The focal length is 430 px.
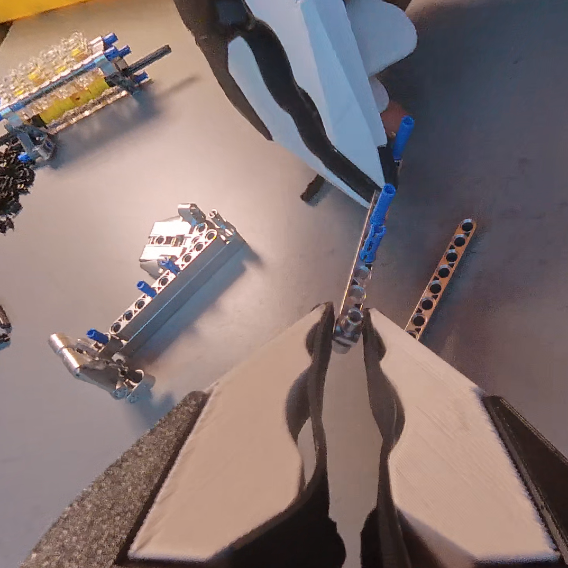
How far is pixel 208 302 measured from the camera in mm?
229

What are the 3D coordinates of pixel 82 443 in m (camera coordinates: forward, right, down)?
(0.215, -0.097, 0.080)

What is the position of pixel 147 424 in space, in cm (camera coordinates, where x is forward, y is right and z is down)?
(20.6, -6.4, 6.9)

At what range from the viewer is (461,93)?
23.0 centimetres

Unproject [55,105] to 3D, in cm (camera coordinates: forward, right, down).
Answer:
(34.1, -14.8, -11.2)

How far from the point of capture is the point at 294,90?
199 millimetres

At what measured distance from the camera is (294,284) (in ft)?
0.697

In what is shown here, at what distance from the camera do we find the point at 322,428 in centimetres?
16.6

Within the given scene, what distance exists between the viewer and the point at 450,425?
0.080 m

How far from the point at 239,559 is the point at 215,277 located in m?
0.183

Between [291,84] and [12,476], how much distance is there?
22.8 cm

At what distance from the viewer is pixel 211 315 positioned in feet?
0.734

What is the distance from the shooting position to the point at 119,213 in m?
0.294

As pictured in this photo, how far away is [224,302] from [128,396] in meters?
0.063

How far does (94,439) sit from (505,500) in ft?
0.667

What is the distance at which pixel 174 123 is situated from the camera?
31.9 cm
